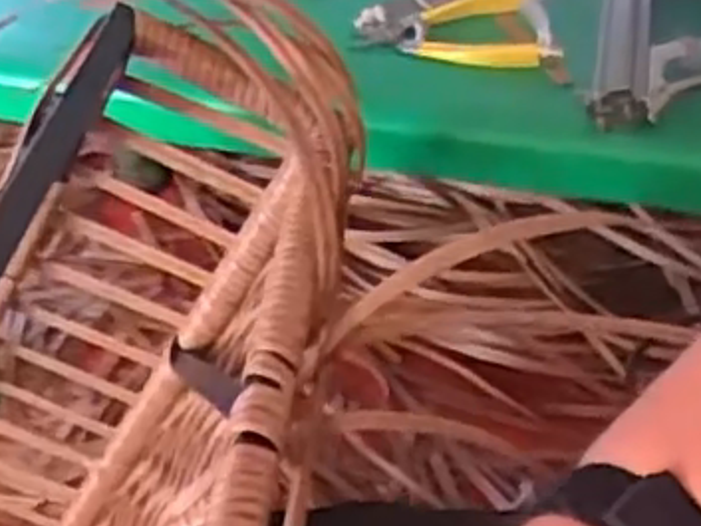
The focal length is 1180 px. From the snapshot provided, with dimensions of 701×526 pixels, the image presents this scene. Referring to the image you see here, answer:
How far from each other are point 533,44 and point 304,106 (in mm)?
214

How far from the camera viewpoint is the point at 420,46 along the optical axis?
72.9 cm

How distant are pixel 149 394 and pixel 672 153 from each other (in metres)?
0.341

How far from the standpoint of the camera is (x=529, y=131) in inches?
26.44

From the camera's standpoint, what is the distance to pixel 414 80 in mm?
710

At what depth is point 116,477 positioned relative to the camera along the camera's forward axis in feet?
2.571

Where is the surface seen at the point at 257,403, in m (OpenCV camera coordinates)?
(-0.034, 0.051, 0.440)

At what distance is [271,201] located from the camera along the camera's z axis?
62.1 cm

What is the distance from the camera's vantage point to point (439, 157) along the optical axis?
0.690 meters

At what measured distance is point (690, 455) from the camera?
0.322m

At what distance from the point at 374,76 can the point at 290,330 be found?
286mm

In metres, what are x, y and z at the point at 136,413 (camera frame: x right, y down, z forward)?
(-0.131, 0.092, 0.739)

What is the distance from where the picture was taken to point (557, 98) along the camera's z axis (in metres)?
0.681

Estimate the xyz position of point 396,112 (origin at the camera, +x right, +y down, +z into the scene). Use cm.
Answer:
(2.7, -9.0, 69.8)

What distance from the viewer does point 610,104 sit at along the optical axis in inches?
25.21

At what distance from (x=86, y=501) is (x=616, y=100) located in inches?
17.54
